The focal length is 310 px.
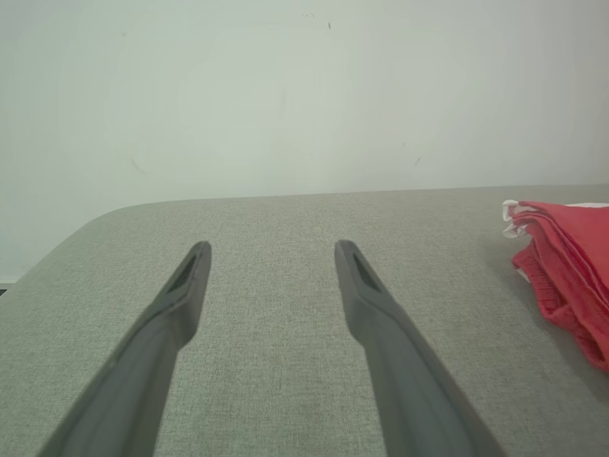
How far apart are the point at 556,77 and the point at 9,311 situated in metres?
0.939

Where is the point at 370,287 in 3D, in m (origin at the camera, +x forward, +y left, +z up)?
(0.089, -0.018, -0.017)

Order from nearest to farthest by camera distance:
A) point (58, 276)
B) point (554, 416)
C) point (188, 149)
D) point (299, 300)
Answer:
1. point (554, 416)
2. point (299, 300)
3. point (58, 276)
4. point (188, 149)

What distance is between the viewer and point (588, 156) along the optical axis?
0.703 m

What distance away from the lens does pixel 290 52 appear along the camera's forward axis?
569 millimetres

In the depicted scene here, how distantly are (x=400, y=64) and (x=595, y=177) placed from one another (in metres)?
0.519

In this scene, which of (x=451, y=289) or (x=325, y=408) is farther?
(x=451, y=289)

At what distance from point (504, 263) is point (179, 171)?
586 millimetres

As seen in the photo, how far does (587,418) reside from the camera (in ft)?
0.634

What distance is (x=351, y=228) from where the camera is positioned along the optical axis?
0.379m

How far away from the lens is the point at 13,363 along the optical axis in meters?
0.218

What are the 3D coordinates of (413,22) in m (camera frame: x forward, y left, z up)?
(0.568, -0.191, 0.362)

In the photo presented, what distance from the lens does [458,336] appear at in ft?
0.793

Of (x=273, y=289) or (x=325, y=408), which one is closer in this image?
(x=325, y=408)

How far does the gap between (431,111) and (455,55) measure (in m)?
0.100

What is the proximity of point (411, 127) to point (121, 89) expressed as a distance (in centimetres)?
57.6

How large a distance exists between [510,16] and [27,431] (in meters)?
0.851

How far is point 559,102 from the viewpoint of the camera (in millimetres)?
648

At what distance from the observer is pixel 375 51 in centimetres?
58.3

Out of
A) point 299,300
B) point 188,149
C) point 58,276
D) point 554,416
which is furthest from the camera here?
point 188,149

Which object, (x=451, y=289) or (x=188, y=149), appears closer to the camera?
(x=451, y=289)

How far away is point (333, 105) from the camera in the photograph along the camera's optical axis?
0.617 m

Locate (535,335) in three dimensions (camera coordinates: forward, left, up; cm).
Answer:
(24.3, -17.5, -8.1)
